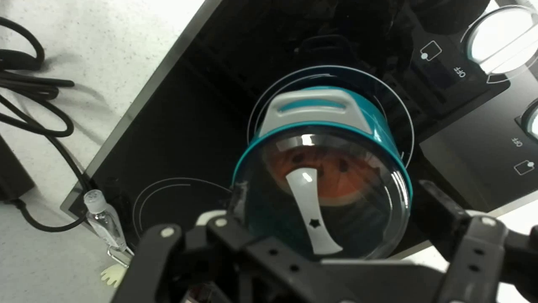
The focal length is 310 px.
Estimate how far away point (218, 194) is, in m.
0.326
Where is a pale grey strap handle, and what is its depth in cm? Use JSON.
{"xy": [346, 115], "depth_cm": 16.6}
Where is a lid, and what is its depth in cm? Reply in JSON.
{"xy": [320, 197], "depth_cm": 19.2}
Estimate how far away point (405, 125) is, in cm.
24.4
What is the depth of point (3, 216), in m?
0.383
